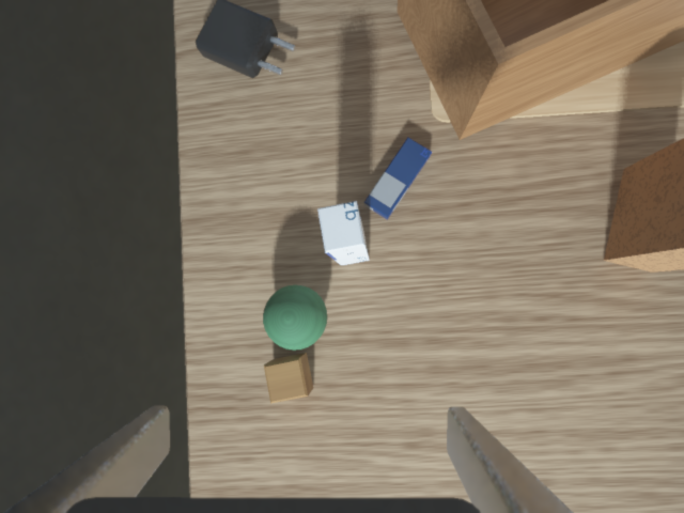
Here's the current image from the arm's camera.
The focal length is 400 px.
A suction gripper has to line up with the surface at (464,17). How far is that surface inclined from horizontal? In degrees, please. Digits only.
90
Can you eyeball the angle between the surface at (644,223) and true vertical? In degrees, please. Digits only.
0
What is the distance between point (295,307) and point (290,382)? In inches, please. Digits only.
2
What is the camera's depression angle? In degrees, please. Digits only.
82
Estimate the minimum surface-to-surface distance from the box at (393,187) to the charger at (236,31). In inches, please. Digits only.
4
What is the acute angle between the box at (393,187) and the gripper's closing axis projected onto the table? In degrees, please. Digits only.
56
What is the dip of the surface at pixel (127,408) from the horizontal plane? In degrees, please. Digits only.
90
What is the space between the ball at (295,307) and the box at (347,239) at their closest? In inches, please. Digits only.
1
